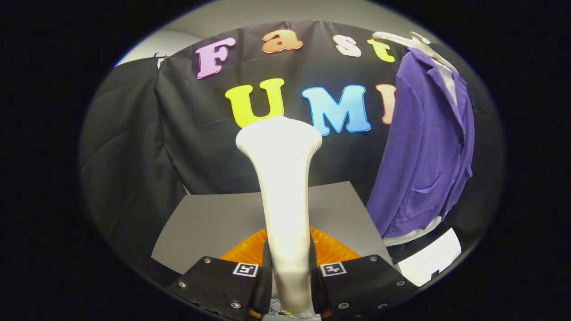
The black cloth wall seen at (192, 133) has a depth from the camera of 65.7 centimeters.
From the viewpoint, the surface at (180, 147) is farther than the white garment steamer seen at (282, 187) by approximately 54.3 centimeters.
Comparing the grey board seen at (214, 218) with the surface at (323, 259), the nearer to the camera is the surface at (323, 259).
